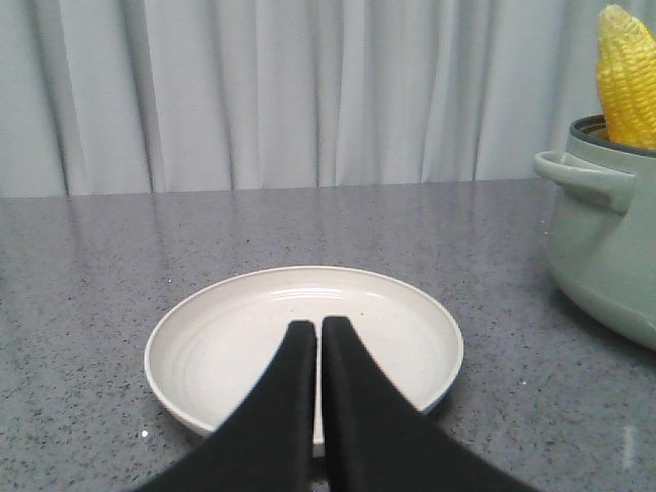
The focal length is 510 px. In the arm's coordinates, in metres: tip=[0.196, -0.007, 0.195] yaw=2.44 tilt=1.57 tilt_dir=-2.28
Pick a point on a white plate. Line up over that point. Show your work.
White plate: at (210, 349)
Going straight down, the gripper lands: below the picture
Offset right in the picture ~ -0.071 m
Offset up in the picture ~ 0.190 m
Picture right, in the arm's axes = (cos(yaw), sin(yaw)) = (cos(2.44), sin(2.44)) = (-0.764, 0.645)
Picture up, in the arm's axes = (-sin(yaw), cos(yaw)) = (-0.645, -0.764)
Move = offset right * picture right + offset up * picture up = -0.071 * (-0.764, 0.645) + 0.190 * (-0.645, -0.764) = (-0.068, -0.191) m
Target = tip + move = (0.196, -0.007) + (-0.068, -0.191) = (0.128, -0.198) m
Length of the move = sqrt((-0.068)**2 + (-0.191)**2) = 0.203 m
Lined up already (within 0.02 m)? 0.203 >= 0.02, so no
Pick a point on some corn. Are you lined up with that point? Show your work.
Corn: at (627, 46)
Going straight down, the gripper lands: below the picture
Offset right in the picture ~ 0.197 m
Offset up in the picture ~ 0.229 m
Picture right, in the arm's axes = (cos(yaw), sin(yaw)) = (cos(2.44), sin(2.44)) = (-0.764, 0.645)
Picture up, in the arm's axes = (-sin(yaw), cos(yaw)) = (-0.645, -0.764)
Move = offset right * picture right + offset up * picture up = 0.197 * (-0.764, 0.645) + 0.229 * (-0.645, -0.764) = (-0.298, -0.048) m
Target = tip + move = (0.196, -0.007) + (-0.298, -0.048) = (-0.102, -0.055) m
Length of the move = sqrt((-0.298)**2 + (-0.048)**2) = 0.302 m
Lined up (within 0.02 m)? 0.302 >= 0.02, so no
